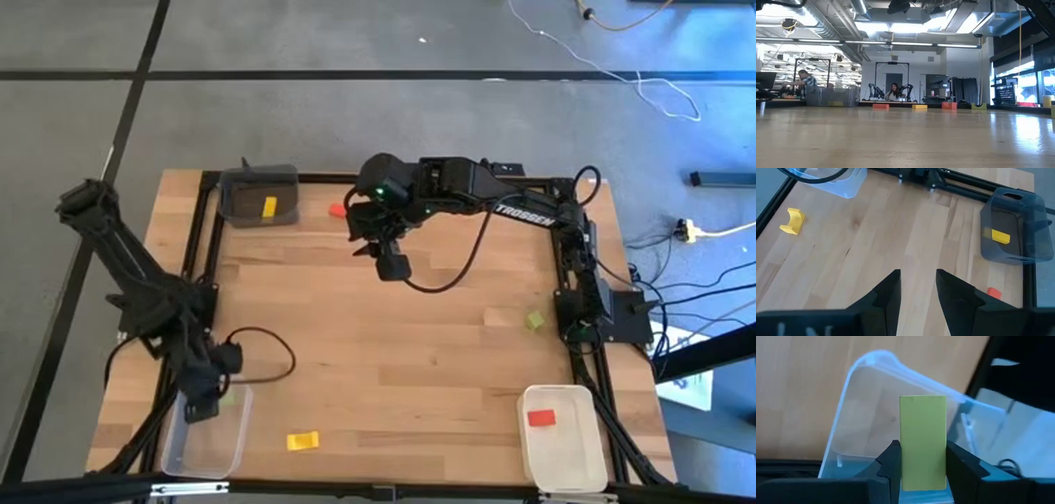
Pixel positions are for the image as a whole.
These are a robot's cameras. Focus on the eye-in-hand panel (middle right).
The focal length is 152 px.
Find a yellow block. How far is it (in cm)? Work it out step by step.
Pixel: (793, 220)
Opposite edges: (787, 233), (798, 209)
Size in pixels = √((798 - 787)² + (233 - 209)²) = 26 px
Real size ≈ 6.8 cm
Depth = focal length · real size / size in pixels = 152 · 6.8 / 26 = 39.8 cm
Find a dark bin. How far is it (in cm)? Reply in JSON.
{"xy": [1017, 224], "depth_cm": 47.3}
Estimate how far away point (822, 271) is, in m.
0.38
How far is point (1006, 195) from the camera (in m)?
0.44
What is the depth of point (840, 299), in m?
0.36
